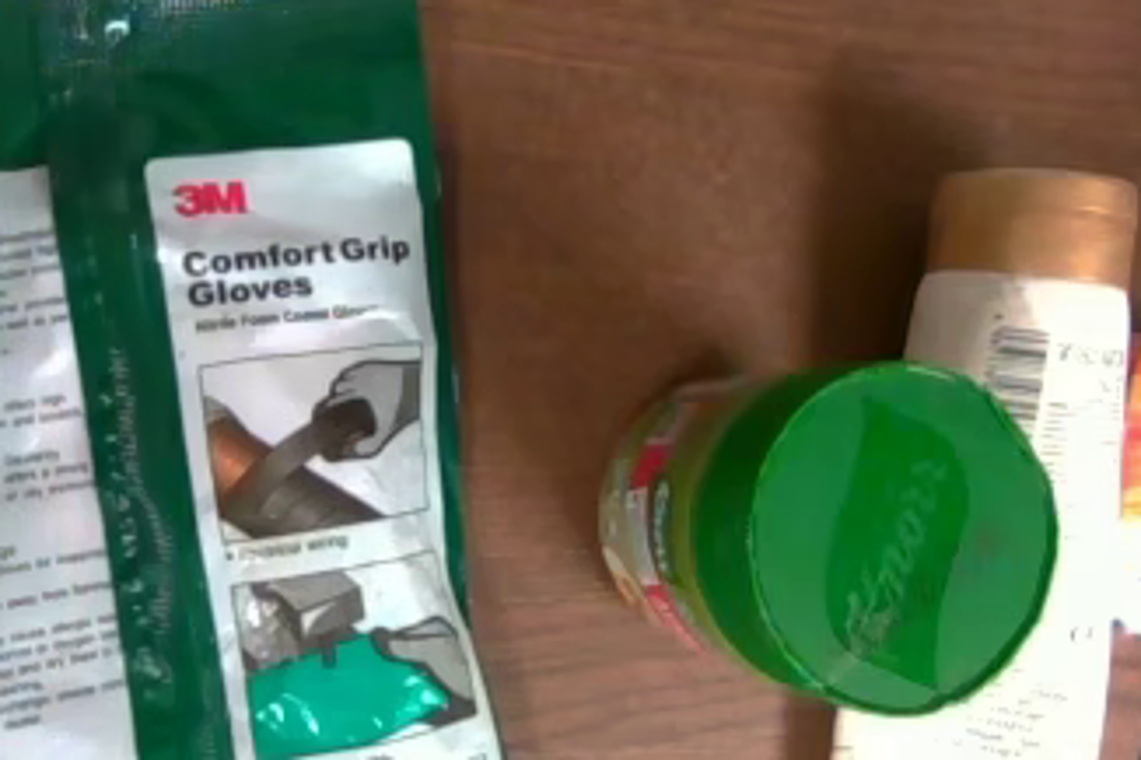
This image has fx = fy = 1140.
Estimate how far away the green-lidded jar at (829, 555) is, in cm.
20.3
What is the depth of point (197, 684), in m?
0.24
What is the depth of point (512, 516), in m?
0.28
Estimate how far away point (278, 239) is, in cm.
25.3
